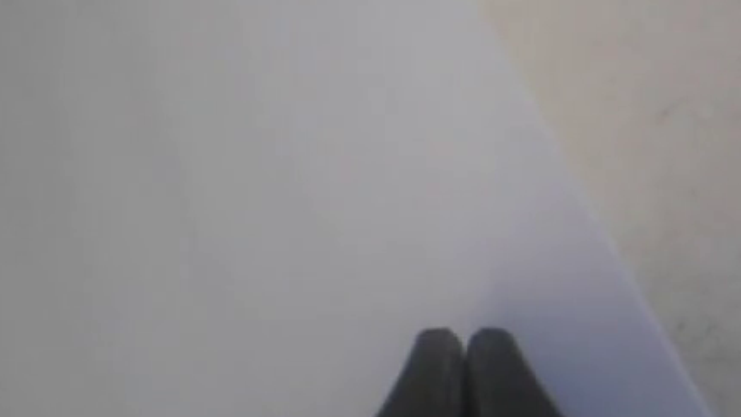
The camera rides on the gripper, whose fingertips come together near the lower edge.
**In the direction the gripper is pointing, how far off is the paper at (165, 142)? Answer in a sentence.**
Looking down the gripper's axis, the fingertips are behind the paper at (165, 142) by 0.050 m.

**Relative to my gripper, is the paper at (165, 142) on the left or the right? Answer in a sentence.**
For alignment with the paper at (165, 142), the direction of travel is left.

